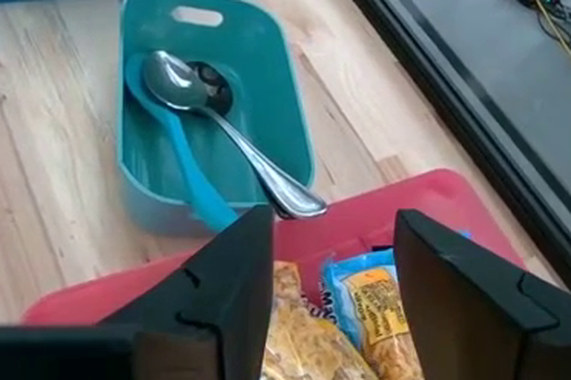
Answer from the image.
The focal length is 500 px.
Tell me whether the red tray located at <339, 235> is left or right of the silver spoon located at <172, 80> in the image. Format: JSON
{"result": "right"}
As pictured, are the gripper fingers to the left or the right of the teal tray located at <240, 46>? Format: JSON
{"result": "right"}
On the screen, which way vertically is the red tray located at <339, 235> from the teal tray located at <240, 46>? Up or down? Format: JSON
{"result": "down"}
Would 70 mm of travel straight ahead put the fingertips short of the red tray located at <339, 235>? Format: JSON
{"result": true}
